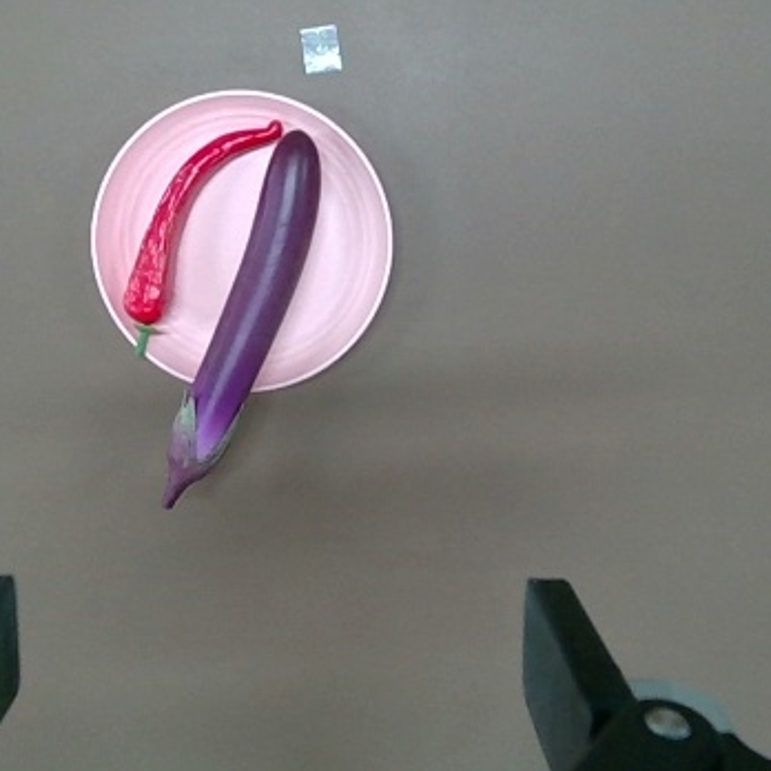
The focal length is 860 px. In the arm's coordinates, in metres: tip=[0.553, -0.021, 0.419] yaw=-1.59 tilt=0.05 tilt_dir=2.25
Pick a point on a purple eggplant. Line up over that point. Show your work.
Purple eggplant: pixel (289, 202)
Spot straight below the gripper: (339, 290)
Offset right in the picture ≈ -0.030 m
Offset up in the picture ≈ 0.059 m
Picture right, in the arm's axes = (cos(yaw), sin(yaw)) = (cos(-1.59), sin(-1.59)) = (-0.019, -1.000)
Picture up, in the arm's axes = (-sin(yaw), cos(yaw)) = (1.000, -0.019)
Move = offset right · picture right + offset up · picture up = -0.030 · (-0.019, -1.000) + 0.059 · (1.000, -0.019) = (0.060, 0.029) m
New position = tip + move = (0.553, -0.021) + (0.060, 0.029) = (0.613, 0.008) m
Distance to move = √(0.060² + 0.029²) = 0.067 m
Lined up before moving (within 0.02 m)? 0.067 ≥ 0.02, so no
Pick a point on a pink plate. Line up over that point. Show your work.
Pink plate: pixel (337, 297)
Spot straight below the gripper: (339, 290)
Offset right in the picture ≈ -0.001 m
Offset up in the picture ≈ -0.005 m
Picture right, in the arm's axes = (cos(yaw), sin(yaw)) = (cos(-1.59), sin(-1.59)) = (-0.019, -1.000)
Picture up, in the arm's axes = (-sin(yaw), cos(yaw)) = (1.000, -0.019)
Move = offset right · picture right + offset up · picture up = -0.001 · (-0.019, -1.000) + (-0.005) · (1.000, -0.019) = (-0.005, 0.001) m
New position = tip + move = (0.553, -0.021) + (-0.005, 0.001) = (0.548, -0.020) m
Distance to move = √((-0.005)² + 0.001²) = 0.005 m
Lined up before moving (within 0.02 m)? 0.005 < 0.02, so yes
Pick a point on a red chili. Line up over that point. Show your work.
Red chili: pixel (147, 291)
Spot straight below the gripper: (339, 290)
Offset right in the picture ≈ -0.124 m
Offset up in the picture ≈ 0.004 m
Picture right, in the arm's axes = (cos(yaw), sin(yaw)) = (cos(-1.59), sin(-1.59)) = (-0.019, -1.000)
Picture up, in the arm's axes = (-sin(yaw), cos(yaw)) = (1.000, -0.019)
Move = offset right · picture right + offset up · picture up = -0.124 · (-0.019, -1.000) + 0.004 · (1.000, -0.019) = (0.006, 0.124) m
New position = tip + move = (0.553, -0.021) + (0.006, 0.124) = (0.559, 0.103) m
Distance to move = √(0.006² + 0.124²) = 0.124 m
Lined up before moving (within 0.02 m)? 0.124 ≥ 0.02, so no
